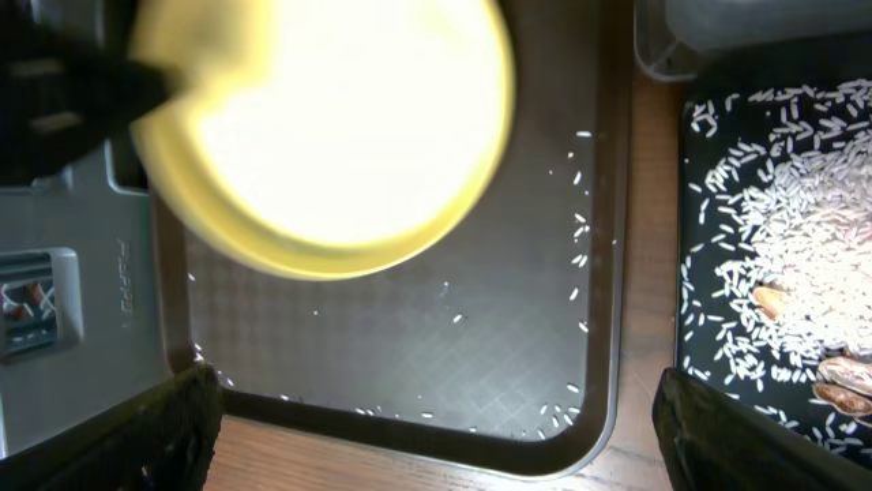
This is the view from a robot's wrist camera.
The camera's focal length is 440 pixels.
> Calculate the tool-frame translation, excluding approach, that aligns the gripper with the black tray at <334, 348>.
The gripper should go 6 cm left and 11 cm down.
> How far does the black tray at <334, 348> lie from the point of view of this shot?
About 28 cm.
